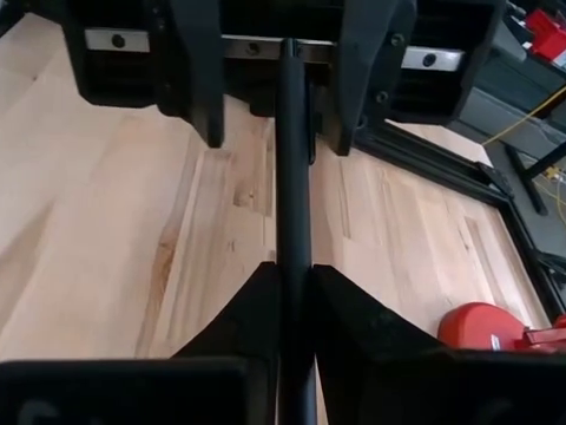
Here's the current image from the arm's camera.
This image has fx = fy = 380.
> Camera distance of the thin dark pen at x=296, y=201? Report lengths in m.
Looks like 0.109 meters.
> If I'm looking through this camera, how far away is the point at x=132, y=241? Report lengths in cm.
Close to 31.2 centimeters.
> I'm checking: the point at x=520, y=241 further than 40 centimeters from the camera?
Yes.
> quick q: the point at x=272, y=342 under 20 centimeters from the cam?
Yes.
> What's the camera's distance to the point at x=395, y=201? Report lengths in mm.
I'd say 527 millimeters.
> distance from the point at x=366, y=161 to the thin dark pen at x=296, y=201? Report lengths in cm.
Around 46.4 centimeters.
